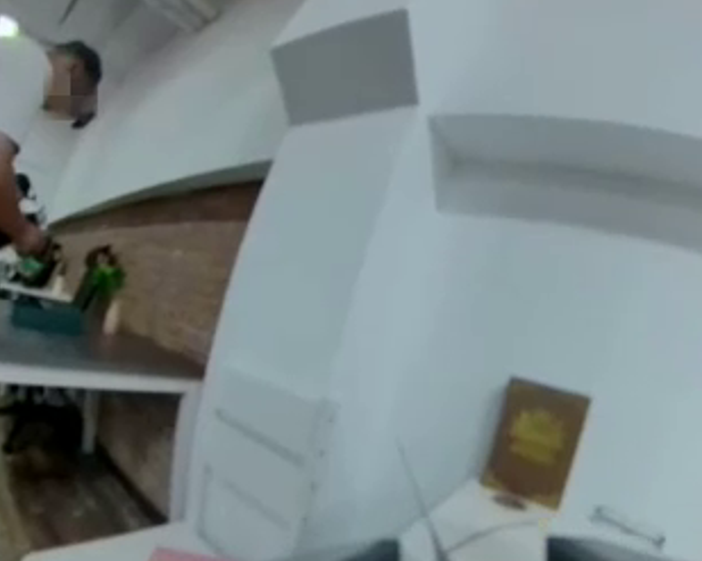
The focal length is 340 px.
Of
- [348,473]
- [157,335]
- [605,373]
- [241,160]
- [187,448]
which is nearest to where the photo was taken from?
[605,373]

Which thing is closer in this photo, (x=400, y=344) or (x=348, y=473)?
(x=348, y=473)

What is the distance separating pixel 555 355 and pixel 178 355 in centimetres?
131.9

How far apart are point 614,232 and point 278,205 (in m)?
0.754

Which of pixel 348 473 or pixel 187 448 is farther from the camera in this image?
pixel 187 448

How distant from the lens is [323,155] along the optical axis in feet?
2.757

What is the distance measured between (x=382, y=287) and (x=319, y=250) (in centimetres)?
15.0

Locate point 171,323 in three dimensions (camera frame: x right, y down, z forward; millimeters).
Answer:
(-750, 148, 1451)

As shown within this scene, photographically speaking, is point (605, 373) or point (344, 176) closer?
point (605, 373)

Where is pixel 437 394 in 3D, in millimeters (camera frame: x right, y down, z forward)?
(172, 233, 668)

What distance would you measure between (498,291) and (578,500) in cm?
45.5

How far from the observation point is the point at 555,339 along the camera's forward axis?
569 mm

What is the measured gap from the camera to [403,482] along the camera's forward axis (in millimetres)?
645

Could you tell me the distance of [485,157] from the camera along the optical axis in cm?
78.5

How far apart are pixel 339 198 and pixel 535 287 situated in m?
0.443

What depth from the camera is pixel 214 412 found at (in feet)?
2.481

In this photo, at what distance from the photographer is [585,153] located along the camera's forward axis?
1.992ft

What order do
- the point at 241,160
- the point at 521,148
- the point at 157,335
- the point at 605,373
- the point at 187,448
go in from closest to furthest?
the point at 605,373 → the point at 521,148 → the point at 187,448 → the point at 241,160 → the point at 157,335

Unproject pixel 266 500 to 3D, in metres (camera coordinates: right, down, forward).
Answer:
(-0.188, 0.407, 0.595)

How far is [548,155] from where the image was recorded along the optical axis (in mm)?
673

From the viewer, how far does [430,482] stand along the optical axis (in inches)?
24.07

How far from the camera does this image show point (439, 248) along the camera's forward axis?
78.5cm

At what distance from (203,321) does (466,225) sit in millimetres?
1010
